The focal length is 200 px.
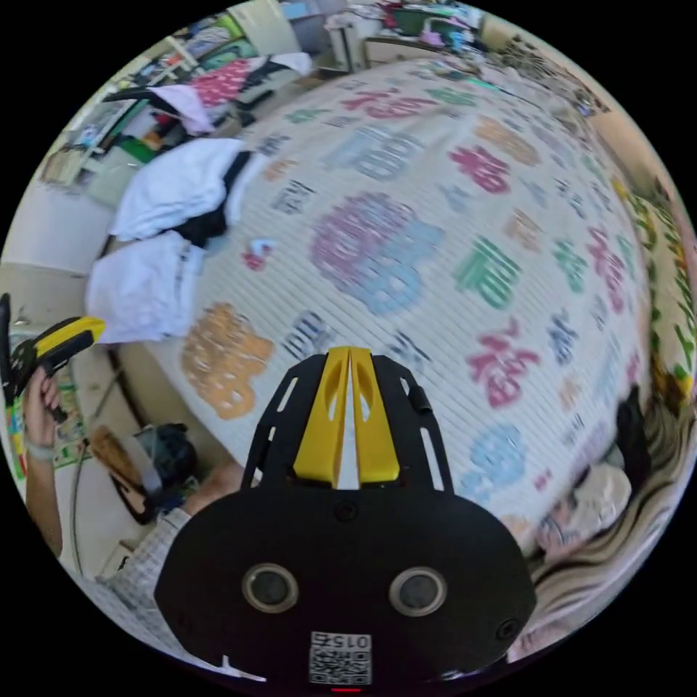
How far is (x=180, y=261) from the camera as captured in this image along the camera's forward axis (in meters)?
0.176

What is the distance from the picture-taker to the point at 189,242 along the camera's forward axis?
169 mm

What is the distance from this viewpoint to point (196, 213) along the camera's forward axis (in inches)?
5.98

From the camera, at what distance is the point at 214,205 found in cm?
16.2

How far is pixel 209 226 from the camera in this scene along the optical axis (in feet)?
0.551

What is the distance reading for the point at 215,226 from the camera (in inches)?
6.66
